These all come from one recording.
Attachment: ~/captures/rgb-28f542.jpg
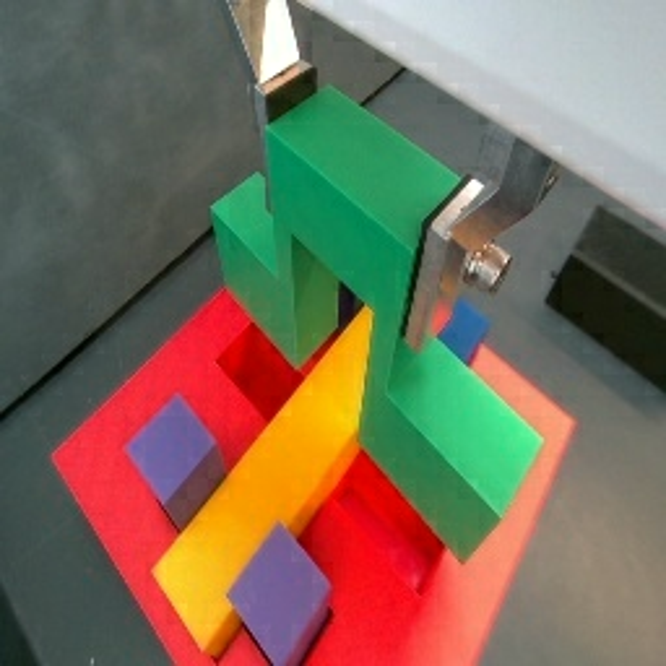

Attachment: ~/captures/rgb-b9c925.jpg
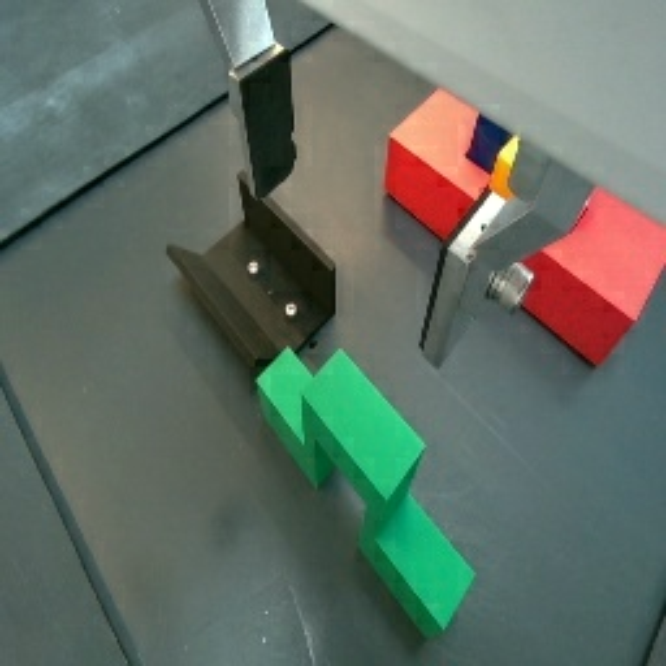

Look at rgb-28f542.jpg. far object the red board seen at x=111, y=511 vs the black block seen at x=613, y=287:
the black block
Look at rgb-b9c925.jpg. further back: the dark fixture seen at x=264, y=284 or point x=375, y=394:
the dark fixture seen at x=264, y=284
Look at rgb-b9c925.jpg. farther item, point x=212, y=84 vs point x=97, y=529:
point x=212, y=84
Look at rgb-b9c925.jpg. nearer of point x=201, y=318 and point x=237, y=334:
point x=237, y=334
